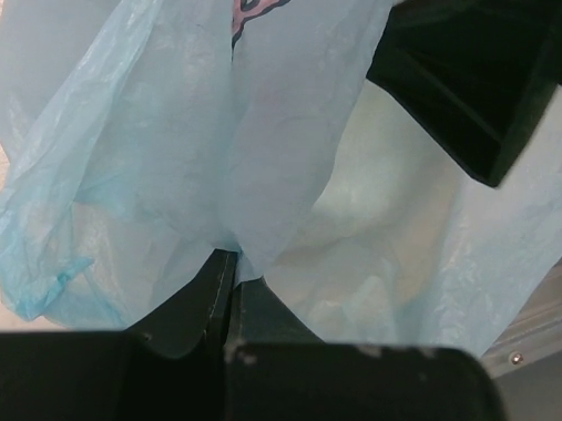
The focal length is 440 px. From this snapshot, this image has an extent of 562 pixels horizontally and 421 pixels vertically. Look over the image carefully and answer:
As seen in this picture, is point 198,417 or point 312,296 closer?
point 198,417

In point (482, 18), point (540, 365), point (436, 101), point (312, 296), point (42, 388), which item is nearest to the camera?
point (42, 388)

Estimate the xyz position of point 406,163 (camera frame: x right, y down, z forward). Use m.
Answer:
(0.081, -0.031, 0.289)

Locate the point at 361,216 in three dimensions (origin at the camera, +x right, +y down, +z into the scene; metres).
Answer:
(0.053, 0.004, 0.290)

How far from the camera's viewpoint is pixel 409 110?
16.1cm

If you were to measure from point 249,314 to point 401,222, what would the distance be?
0.740ft

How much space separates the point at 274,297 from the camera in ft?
0.323

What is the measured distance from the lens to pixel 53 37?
189mm

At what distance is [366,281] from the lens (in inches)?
11.39

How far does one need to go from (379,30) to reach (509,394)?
35.1 cm

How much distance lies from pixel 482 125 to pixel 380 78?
4.1cm

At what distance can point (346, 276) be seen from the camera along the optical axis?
0.287 meters

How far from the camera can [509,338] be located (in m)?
0.358

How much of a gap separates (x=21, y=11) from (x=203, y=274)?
0.175m

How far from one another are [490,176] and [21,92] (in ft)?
0.682

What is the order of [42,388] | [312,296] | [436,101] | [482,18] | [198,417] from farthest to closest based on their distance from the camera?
1. [312,296]
2. [436,101]
3. [482,18]
4. [198,417]
5. [42,388]

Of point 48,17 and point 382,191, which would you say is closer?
point 48,17

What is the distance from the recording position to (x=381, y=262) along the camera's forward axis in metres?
0.293

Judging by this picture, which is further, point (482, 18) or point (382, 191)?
point (382, 191)

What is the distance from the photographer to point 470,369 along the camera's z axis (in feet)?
0.107

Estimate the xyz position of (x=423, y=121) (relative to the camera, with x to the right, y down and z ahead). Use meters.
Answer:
(0.050, -0.032, 0.157)

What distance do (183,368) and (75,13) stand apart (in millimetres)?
189

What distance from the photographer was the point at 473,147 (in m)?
0.146
